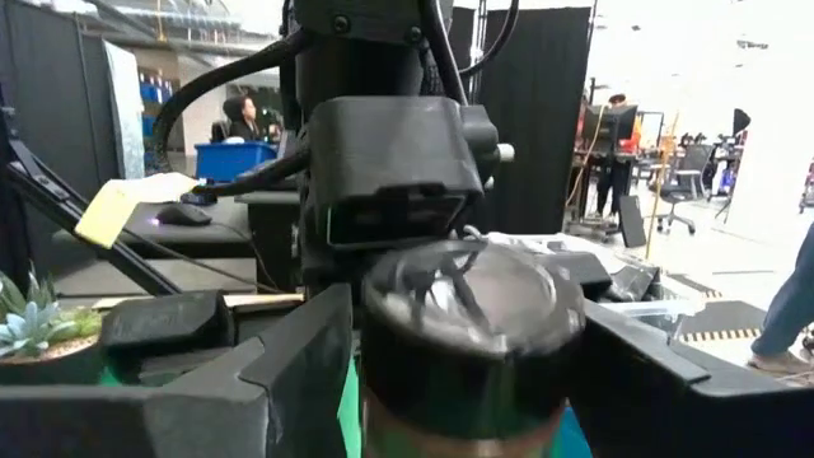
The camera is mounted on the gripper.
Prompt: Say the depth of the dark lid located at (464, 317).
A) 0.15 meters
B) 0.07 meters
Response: B) 0.07 meters

